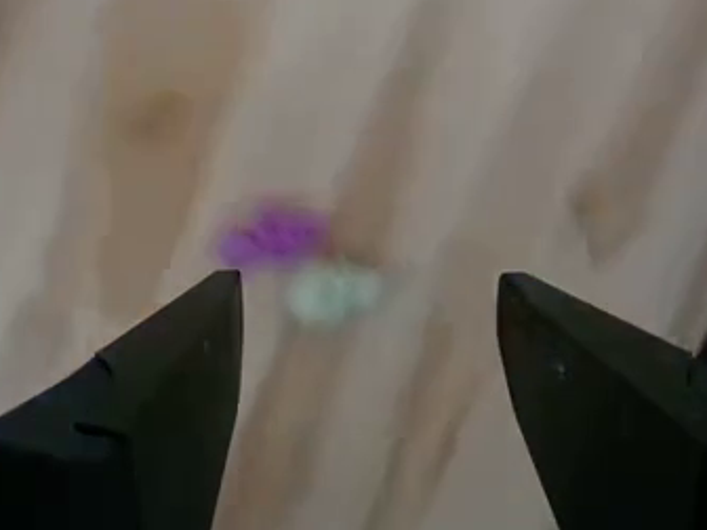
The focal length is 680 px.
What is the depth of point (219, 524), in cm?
25.5
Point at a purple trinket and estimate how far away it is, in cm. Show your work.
Position in the image: (270, 236)
Edge pixels: (221, 234), (329, 234)
Apparent size = 329 − 221 = 108 px
Physical size ≈ 3.7 cm
Depth = focal length × physical size ÷ apparent size = 680 × 3.7 ÷ 108 = 23.3 cm
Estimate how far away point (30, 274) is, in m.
0.209
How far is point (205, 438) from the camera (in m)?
0.084
